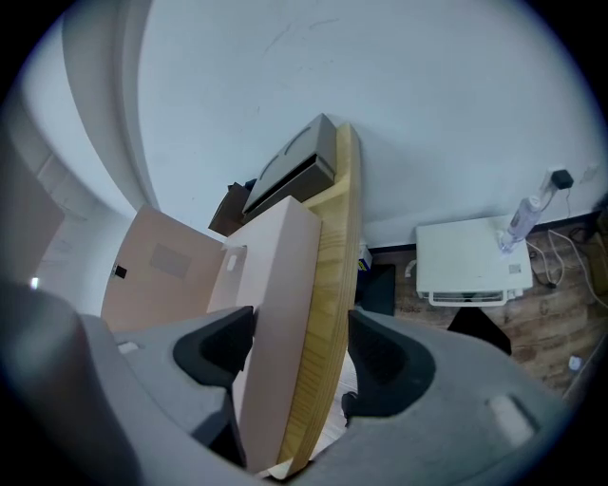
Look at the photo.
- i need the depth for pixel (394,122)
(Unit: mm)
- That's 229 millimeters.
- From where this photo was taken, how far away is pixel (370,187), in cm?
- Roughly 42.2 centimeters.
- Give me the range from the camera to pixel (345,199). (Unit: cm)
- Depth: 17.4 centimeters.
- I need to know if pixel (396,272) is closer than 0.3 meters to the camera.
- no
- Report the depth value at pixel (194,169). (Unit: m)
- 0.510 meters or so.
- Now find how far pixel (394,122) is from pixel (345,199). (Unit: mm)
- Just about 262 millimeters.
